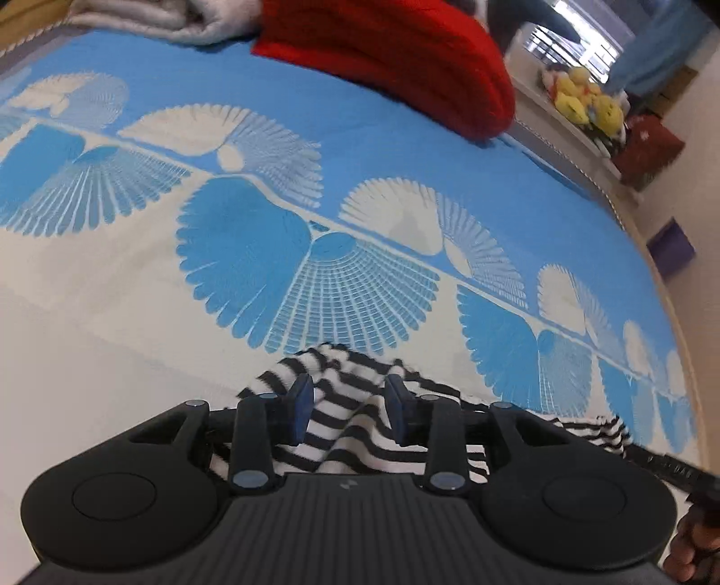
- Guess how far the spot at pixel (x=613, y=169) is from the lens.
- 1.034 metres.
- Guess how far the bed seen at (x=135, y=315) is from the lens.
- 0.213 metres.
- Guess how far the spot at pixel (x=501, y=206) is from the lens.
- 0.533 metres.
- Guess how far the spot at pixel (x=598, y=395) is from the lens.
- 0.386 metres.
